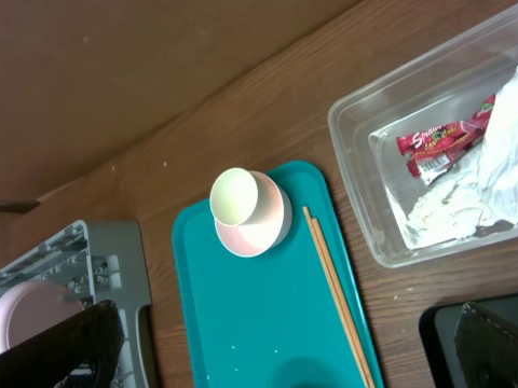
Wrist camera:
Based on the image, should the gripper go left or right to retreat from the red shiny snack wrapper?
Left.
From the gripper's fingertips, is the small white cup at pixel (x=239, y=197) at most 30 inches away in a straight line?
Yes.
